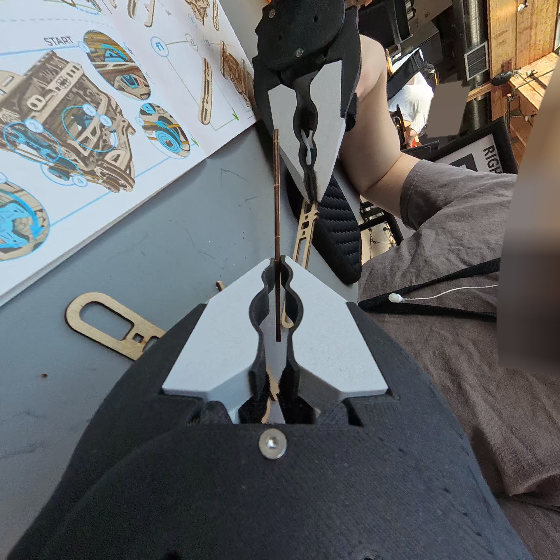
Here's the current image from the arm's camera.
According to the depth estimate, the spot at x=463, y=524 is 40 millimetres from the camera.
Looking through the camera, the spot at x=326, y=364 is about 71 millimetres away.
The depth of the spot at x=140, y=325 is 107 millimetres.
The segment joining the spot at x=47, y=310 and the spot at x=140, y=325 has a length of 32 millimetres.
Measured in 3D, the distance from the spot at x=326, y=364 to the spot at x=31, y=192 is 121 millimetres.
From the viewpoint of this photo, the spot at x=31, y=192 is 86 millimetres away.
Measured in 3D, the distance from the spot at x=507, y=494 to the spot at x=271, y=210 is 318 millimetres.
